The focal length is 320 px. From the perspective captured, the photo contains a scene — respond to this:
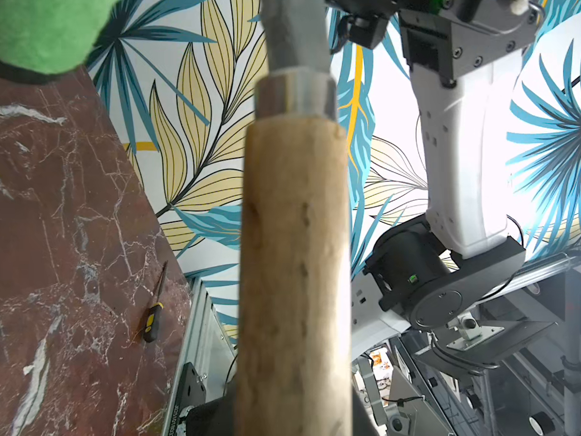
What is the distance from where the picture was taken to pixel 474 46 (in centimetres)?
19.1

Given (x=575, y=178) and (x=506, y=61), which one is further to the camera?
(x=575, y=178)

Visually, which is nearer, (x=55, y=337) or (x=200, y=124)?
(x=55, y=337)

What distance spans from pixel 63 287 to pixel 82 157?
17.2 centimetres

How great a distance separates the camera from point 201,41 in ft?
1.818

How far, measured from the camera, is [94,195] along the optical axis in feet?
1.374

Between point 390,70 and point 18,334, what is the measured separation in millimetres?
645

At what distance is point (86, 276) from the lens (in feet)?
1.179

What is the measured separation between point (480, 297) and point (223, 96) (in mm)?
505

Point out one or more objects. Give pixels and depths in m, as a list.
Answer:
- small screwdriver [155, 315]: 0.457 m

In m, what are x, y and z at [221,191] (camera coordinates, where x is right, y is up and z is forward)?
(-0.143, 0.052, 0.667)

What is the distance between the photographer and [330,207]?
5.6cm

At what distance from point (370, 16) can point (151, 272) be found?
459 mm

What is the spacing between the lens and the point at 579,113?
68.9 centimetres

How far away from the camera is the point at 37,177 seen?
1.069 feet

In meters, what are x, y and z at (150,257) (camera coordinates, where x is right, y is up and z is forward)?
(-0.227, -0.058, 0.526)

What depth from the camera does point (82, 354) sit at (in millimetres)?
322

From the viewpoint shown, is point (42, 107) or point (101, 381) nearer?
point (101, 381)
